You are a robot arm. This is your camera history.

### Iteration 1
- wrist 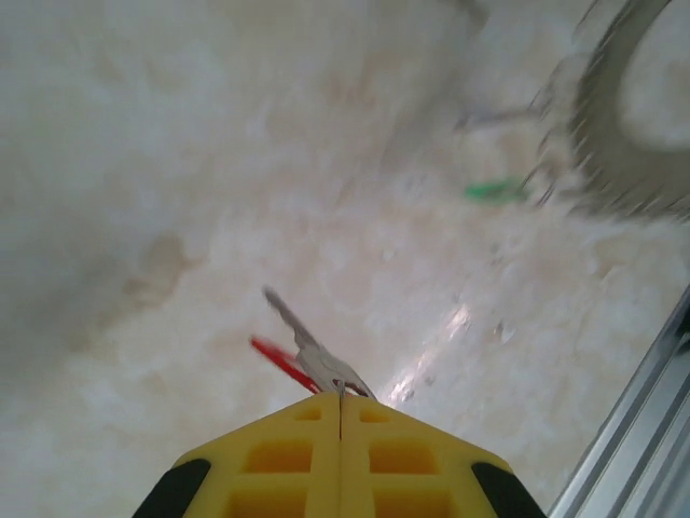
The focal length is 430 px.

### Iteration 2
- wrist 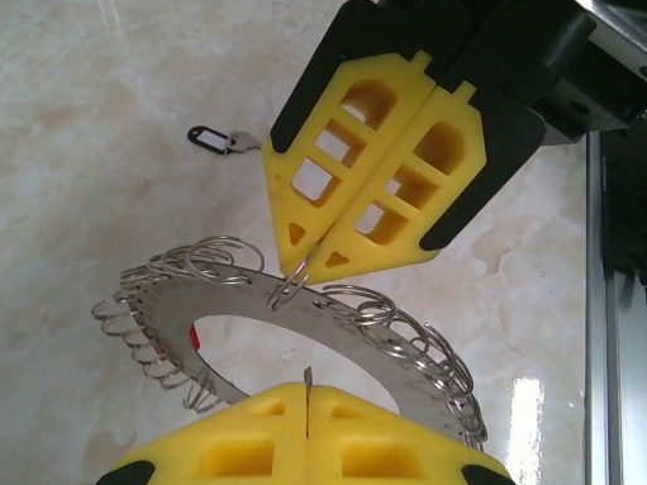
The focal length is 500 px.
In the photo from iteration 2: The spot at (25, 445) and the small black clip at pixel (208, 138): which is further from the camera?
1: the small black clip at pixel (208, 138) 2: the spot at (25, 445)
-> 1
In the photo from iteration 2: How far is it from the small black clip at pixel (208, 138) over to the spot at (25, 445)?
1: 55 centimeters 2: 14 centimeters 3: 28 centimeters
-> 3
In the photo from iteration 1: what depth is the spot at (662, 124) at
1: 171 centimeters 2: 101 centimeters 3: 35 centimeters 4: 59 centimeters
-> 3
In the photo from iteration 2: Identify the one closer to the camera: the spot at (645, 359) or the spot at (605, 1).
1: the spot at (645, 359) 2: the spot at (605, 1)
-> 2
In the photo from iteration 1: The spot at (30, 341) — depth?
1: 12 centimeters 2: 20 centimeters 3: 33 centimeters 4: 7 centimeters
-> 2
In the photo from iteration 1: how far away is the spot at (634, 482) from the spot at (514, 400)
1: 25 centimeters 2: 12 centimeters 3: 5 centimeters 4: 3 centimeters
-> 2
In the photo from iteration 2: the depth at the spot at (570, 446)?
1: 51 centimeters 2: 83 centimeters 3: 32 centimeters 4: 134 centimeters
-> 3
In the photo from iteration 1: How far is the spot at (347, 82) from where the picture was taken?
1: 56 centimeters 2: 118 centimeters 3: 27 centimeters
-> 3
